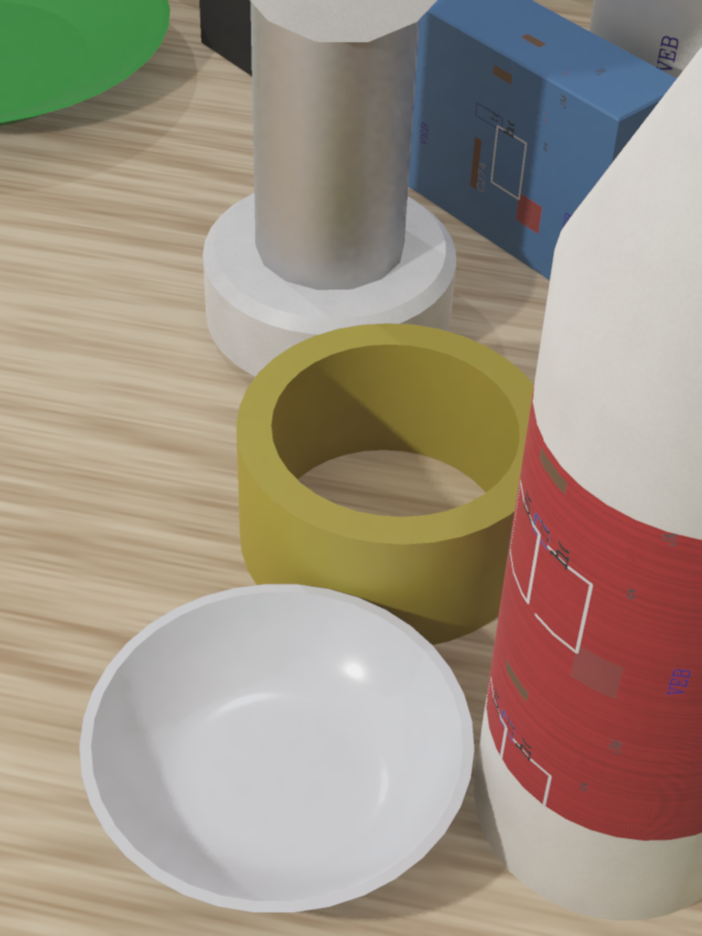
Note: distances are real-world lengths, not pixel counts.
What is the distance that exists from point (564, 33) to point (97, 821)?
0.332m

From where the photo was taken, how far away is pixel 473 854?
425 millimetres

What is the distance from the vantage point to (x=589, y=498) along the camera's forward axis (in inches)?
12.40

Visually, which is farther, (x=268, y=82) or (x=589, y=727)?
(x=268, y=82)

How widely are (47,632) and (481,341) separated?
0.200m

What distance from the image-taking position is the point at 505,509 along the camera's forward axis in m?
0.450

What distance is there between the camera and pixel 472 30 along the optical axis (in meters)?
0.573

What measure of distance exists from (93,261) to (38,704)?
8.29 inches

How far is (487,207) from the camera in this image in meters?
0.610

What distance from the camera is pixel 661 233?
10.96 inches

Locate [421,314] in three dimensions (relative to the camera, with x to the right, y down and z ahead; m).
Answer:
(0.025, -0.053, 0.540)

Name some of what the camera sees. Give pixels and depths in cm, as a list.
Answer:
- bowl [276, 748]: 44.2 cm

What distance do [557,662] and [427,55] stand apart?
0.316 meters

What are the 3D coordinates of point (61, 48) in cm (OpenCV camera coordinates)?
(-13.2, -19.1, 70.6)

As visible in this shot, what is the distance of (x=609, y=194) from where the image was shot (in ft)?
0.961

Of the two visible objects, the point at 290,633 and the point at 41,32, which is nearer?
the point at 290,633

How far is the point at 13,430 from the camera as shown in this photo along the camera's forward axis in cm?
53.6

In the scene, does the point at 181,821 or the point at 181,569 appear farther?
the point at 181,569
